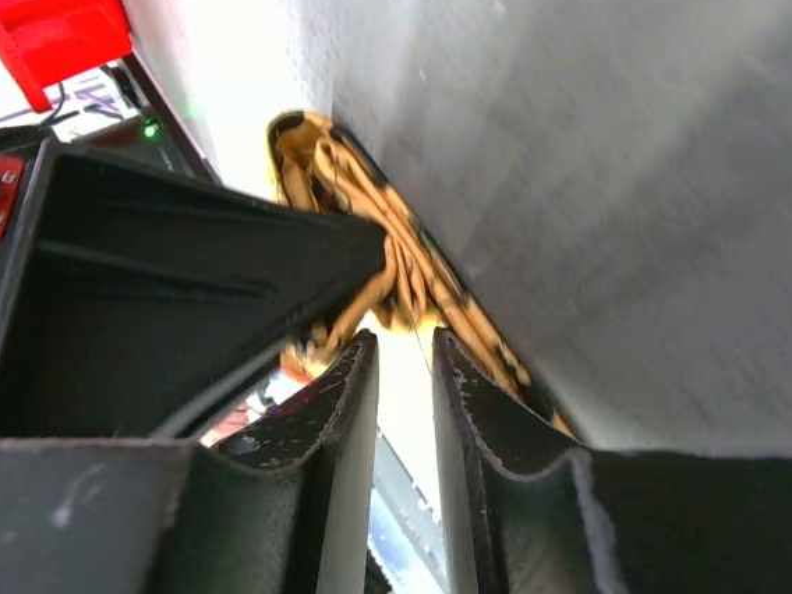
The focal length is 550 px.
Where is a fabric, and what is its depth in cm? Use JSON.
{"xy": [325, 174], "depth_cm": 14.6}
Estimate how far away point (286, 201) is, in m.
0.154
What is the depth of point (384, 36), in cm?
10.9
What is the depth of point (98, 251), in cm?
11.2
